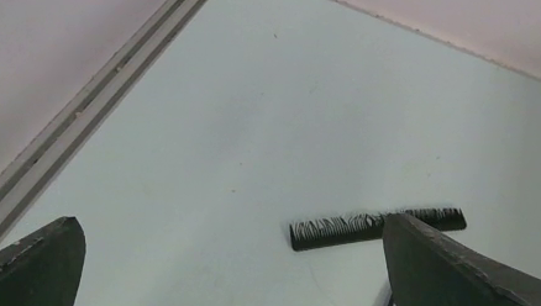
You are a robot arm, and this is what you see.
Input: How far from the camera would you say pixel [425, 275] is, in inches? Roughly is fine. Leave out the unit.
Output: 5
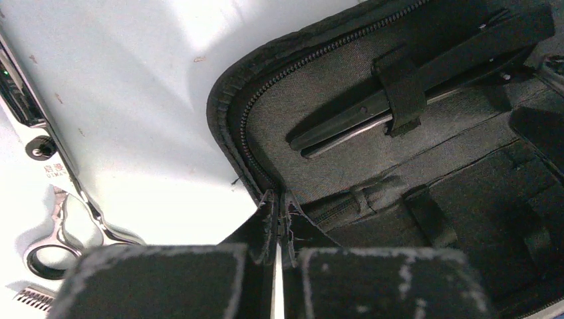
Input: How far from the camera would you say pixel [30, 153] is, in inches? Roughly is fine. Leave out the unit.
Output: 4
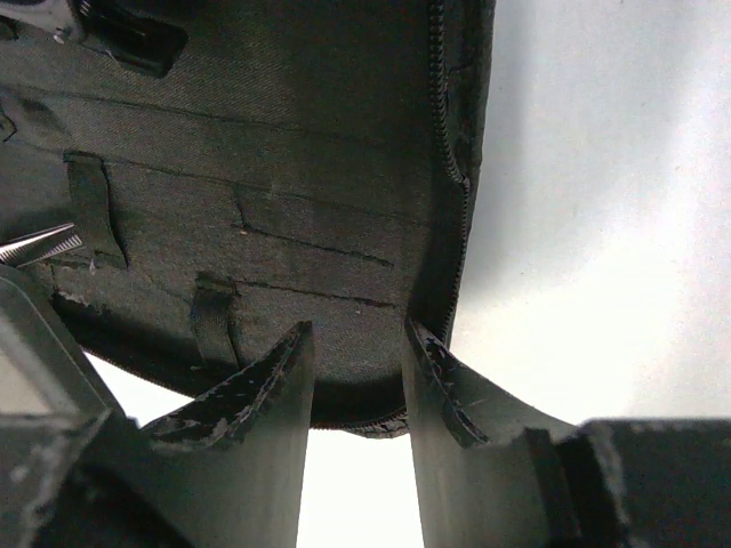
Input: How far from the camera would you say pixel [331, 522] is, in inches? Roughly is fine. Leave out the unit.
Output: 8
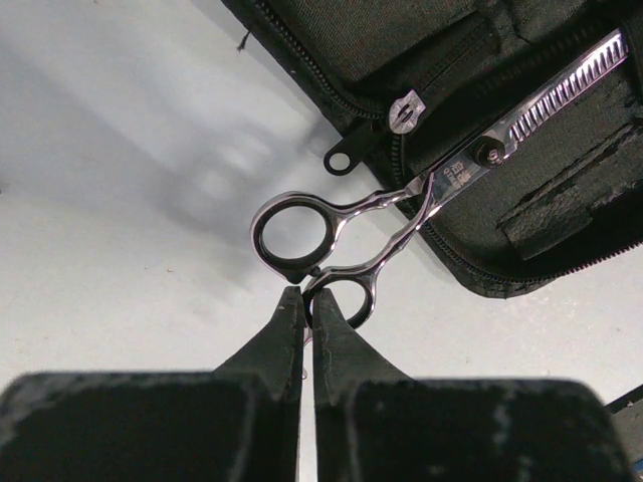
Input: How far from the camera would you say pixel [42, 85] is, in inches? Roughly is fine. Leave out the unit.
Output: 5
